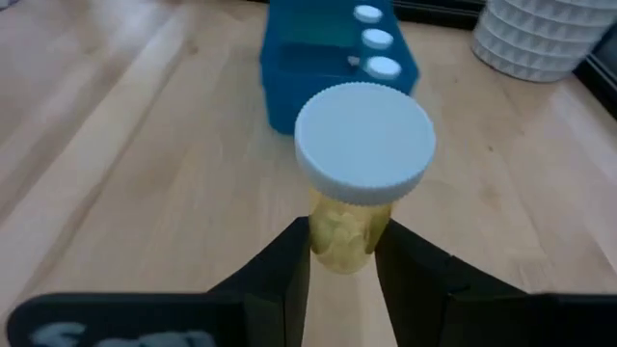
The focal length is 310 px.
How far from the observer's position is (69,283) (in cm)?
18.0

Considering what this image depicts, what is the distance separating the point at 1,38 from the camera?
331 mm

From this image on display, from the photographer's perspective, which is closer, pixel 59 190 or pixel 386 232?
pixel 386 232

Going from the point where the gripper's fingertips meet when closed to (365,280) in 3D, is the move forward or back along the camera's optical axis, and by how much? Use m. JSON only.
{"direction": "forward", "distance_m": 0.091}

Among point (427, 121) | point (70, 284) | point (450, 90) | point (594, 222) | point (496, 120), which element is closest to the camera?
point (427, 121)

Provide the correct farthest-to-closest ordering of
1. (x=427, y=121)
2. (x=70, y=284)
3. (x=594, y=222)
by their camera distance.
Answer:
(x=594, y=222), (x=70, y=284), (x=427, y=121)

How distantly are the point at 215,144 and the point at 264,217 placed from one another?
0.275 feet

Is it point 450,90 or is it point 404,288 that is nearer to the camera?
point 404,288

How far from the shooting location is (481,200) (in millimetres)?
253

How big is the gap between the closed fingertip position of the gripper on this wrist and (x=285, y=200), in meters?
0.13

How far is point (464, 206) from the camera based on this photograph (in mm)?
246

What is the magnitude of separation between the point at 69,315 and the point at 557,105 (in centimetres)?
45.7

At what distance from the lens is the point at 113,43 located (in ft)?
1.14

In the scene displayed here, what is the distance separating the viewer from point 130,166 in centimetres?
23.9

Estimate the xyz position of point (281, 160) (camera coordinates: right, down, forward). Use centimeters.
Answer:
(-2.3, -1.2, 25.9)

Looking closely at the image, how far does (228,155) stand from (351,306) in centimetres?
14.9

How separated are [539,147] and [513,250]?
5.35 inches

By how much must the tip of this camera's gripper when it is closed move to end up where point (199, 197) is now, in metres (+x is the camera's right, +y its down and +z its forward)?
(-0.092, -0.002, 0.119)

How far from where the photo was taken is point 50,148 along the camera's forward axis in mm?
242

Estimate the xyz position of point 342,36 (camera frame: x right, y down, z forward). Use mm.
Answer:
(39, -167, 373)

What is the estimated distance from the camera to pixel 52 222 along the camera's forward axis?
0.20m

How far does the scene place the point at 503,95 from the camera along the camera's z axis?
35.8cm

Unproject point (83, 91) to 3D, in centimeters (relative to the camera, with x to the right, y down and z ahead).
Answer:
(-21.3, -7.9, 29.0)

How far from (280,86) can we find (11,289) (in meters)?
0.21

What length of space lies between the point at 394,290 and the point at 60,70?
0.38 meters

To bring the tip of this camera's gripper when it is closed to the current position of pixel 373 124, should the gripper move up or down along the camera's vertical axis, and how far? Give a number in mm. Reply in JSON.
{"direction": "up", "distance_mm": 28}
